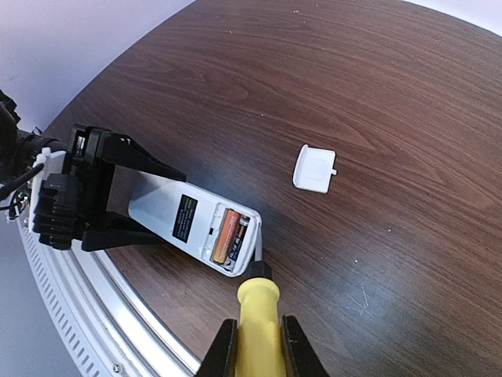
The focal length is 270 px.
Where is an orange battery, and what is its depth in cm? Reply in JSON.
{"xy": [232, 217], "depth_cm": 19.6}
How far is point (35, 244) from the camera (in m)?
0.313
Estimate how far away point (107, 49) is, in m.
0.543
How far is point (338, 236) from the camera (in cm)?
22.8
